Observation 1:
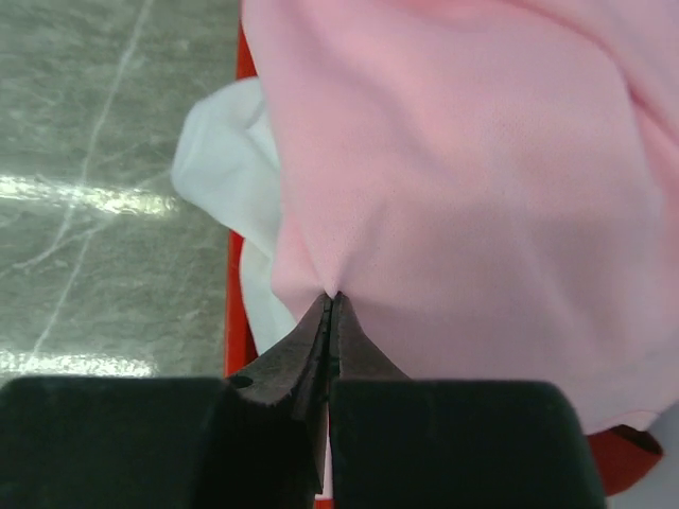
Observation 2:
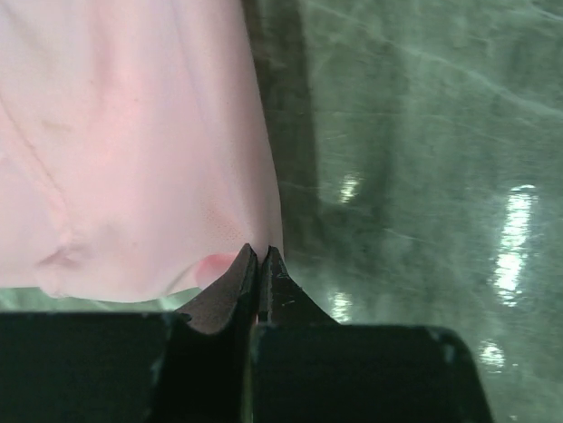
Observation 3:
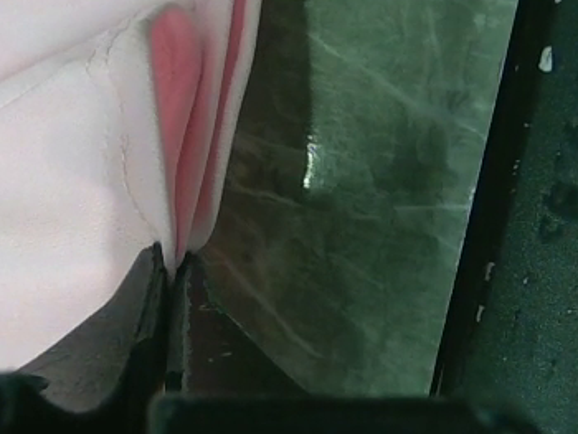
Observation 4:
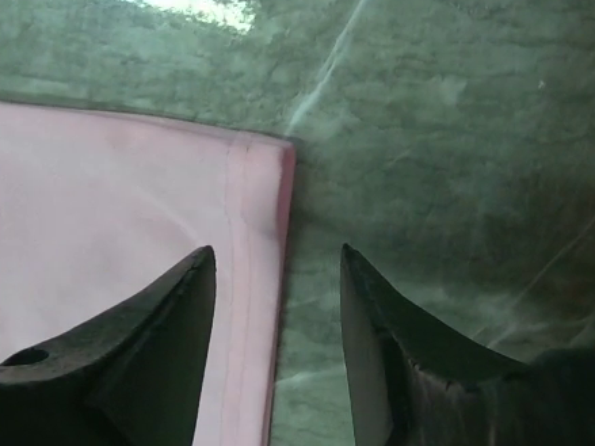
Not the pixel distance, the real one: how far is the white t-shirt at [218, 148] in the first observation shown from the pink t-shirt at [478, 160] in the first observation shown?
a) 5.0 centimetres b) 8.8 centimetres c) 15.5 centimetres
c
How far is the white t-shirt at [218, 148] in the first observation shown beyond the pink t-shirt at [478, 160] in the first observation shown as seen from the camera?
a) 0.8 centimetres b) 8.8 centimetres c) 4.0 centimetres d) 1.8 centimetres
b
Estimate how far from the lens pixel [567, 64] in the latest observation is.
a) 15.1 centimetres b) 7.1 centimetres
a
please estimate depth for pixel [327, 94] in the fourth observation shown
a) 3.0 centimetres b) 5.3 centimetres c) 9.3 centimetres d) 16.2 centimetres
d
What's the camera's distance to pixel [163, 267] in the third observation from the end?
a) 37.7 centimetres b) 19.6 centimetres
b
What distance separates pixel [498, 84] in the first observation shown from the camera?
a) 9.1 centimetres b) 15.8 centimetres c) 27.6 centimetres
b
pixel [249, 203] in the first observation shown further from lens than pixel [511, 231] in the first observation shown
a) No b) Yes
b
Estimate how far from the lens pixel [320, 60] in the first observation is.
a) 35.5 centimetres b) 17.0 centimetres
b
